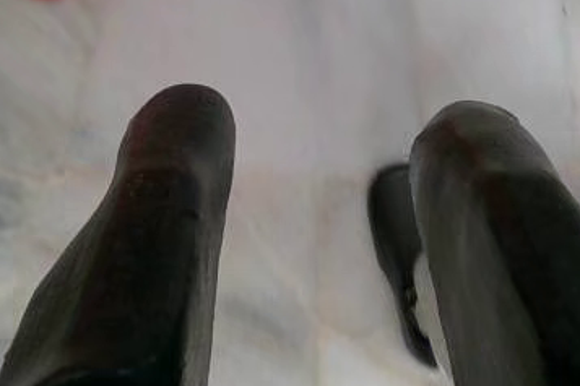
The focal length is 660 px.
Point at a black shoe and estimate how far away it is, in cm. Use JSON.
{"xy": [390, 206], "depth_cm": 63.7}
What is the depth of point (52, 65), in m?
0.70
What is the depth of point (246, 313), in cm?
66.7
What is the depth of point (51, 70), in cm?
69.8
